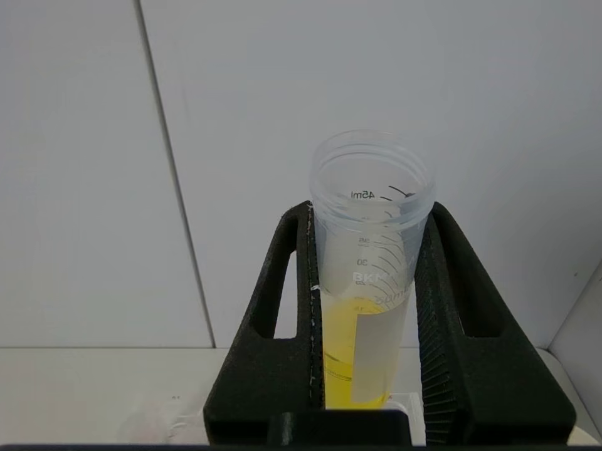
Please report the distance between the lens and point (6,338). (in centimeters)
47.0
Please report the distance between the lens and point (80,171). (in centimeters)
33.6
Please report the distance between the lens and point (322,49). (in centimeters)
27.4
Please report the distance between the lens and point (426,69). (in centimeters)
27.9
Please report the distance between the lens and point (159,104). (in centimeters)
30.1
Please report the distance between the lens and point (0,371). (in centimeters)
46.0
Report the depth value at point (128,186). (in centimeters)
34.4
